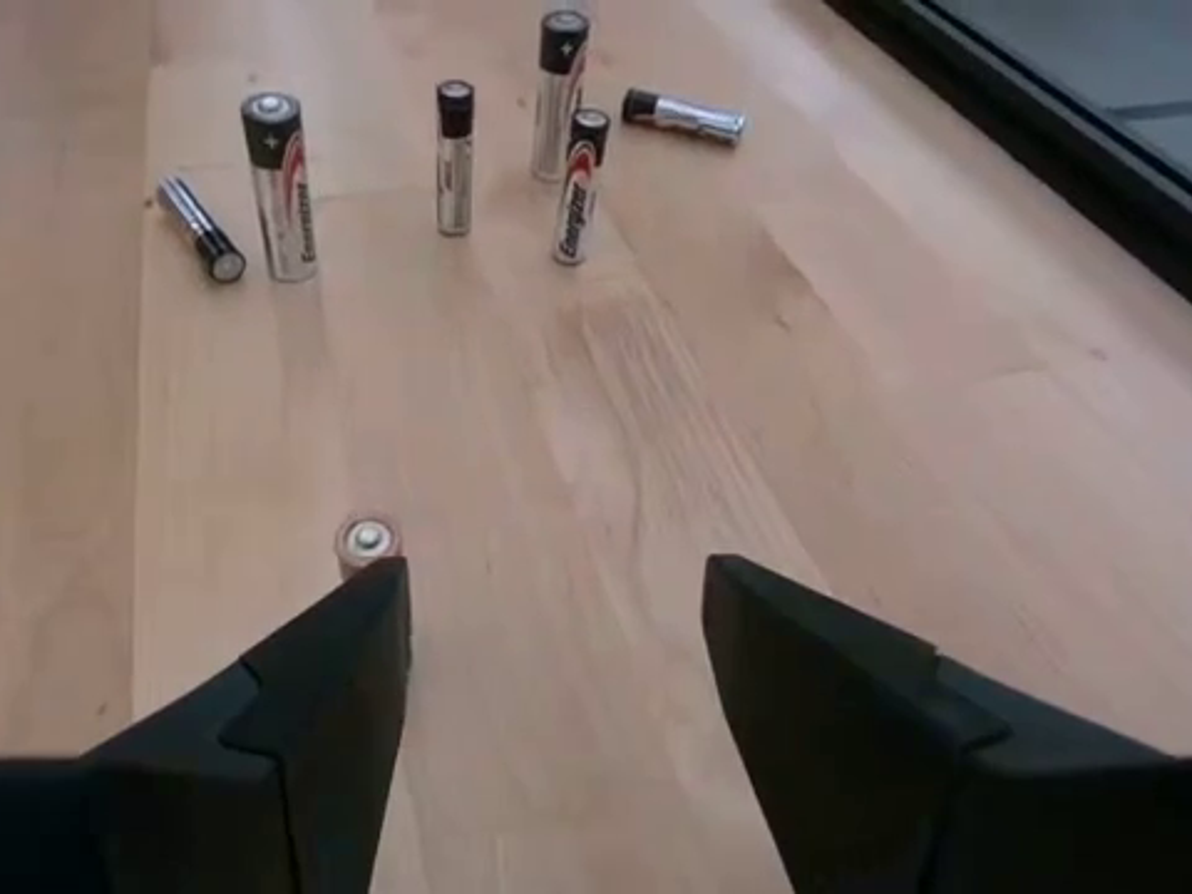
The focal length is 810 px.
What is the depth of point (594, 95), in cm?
30.3
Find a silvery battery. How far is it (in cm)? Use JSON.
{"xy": [589, 122], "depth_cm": 20.2}
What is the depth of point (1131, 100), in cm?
212.1
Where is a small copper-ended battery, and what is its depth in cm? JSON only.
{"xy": [368, 537], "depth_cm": 12.2}
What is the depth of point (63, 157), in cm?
25.9
